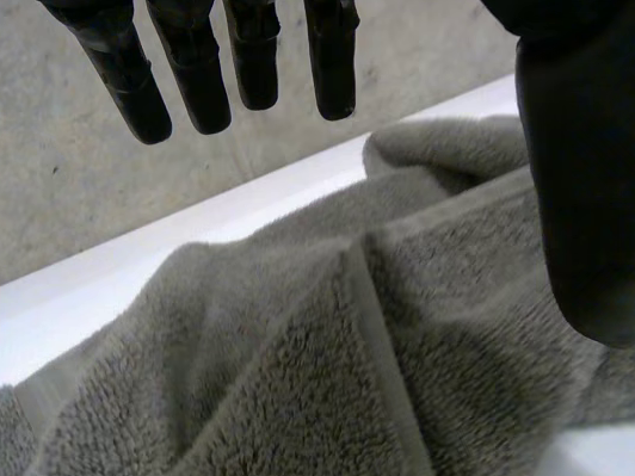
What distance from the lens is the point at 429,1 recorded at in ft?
2.21

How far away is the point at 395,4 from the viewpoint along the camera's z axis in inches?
25.88

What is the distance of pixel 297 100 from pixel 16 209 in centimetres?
36.5

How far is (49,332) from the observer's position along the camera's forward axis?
0.40m

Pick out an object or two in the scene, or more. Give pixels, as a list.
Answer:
- towel (320, 413)

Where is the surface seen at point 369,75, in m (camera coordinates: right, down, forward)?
(0.075, -0.231, 0.669)

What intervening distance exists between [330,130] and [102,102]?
0.948ft

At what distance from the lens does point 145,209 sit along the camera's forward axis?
1.981ft

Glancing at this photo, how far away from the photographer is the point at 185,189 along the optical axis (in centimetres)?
61.6

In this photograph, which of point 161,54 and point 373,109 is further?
point 373,109

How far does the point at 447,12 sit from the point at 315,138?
0.28 m

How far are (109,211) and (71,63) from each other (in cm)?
17.1

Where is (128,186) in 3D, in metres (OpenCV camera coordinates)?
(-0.233, -0.063, 0.592)

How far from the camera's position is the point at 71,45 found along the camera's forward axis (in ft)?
1.76

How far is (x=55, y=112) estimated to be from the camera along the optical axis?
0.55 metres

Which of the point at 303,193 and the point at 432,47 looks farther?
the point at 432,47

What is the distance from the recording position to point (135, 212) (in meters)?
0.60
